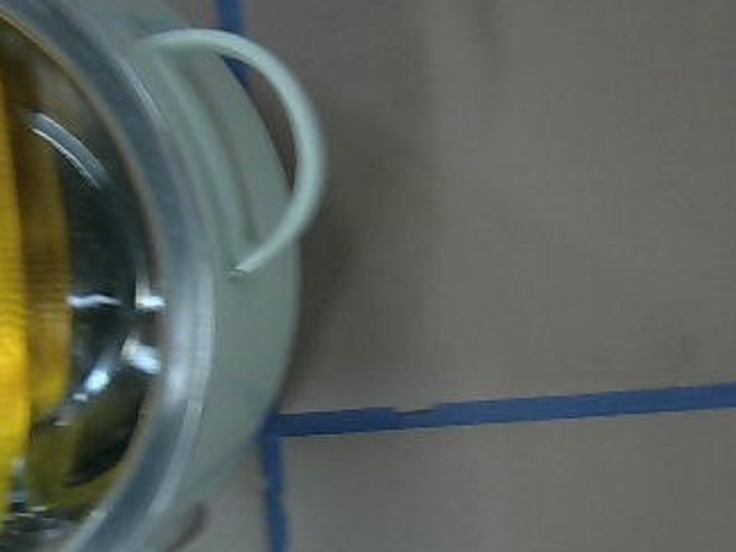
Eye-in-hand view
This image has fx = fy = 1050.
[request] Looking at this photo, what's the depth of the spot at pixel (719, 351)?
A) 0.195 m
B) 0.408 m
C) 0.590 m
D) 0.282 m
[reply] B)
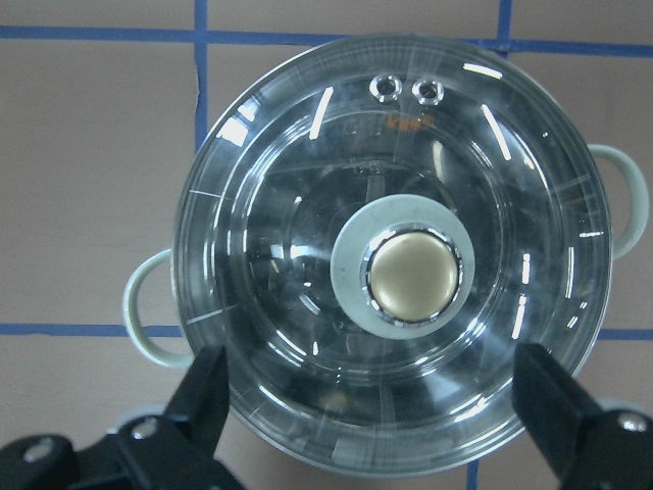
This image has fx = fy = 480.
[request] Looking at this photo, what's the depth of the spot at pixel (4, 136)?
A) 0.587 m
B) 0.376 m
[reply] B)
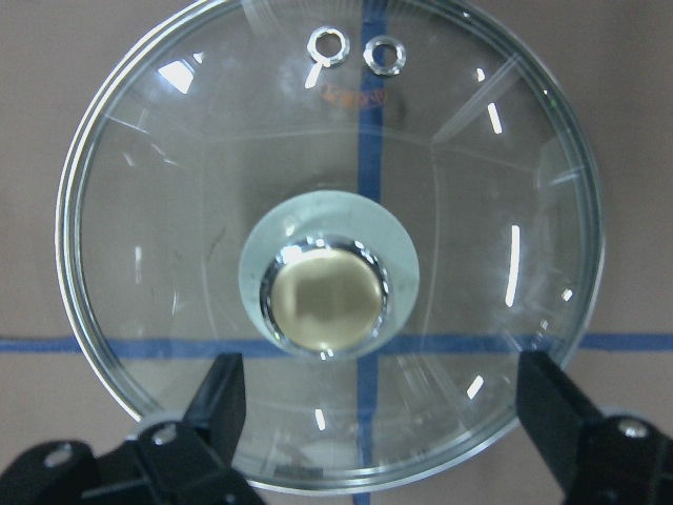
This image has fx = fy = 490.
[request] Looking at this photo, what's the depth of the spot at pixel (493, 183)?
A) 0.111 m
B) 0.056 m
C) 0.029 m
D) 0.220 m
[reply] D)
